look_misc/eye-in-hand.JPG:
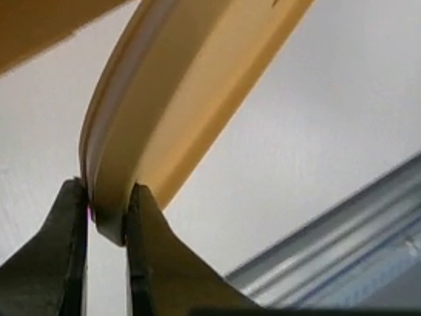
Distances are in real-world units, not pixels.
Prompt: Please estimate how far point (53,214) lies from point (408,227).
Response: about 482 mm

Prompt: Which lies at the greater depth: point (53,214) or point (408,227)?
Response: point (408,227)

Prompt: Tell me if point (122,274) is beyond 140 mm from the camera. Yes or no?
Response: yes

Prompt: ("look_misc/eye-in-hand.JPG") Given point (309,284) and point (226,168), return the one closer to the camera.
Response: point (226,168)

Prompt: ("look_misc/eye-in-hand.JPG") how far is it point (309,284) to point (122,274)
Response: about 201 mm

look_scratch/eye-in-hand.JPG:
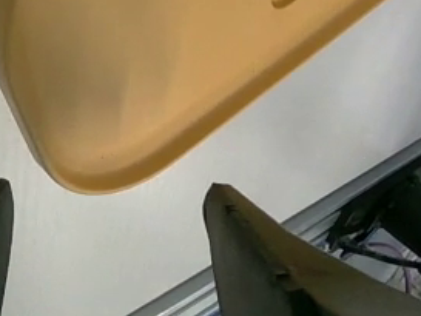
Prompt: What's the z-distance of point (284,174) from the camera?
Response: about 433 mm

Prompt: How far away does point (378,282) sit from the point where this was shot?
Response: about 89 mm

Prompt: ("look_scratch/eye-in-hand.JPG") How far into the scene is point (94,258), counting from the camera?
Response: about 315 mm

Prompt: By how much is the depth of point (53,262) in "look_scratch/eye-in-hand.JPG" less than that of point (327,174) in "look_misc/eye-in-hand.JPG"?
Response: 129 mm

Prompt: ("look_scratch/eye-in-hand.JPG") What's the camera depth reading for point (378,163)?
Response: about 595 mm

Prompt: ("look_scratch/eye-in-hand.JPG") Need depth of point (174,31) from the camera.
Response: about 155 mm

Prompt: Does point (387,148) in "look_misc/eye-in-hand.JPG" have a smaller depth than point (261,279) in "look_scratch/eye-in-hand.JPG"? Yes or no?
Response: no

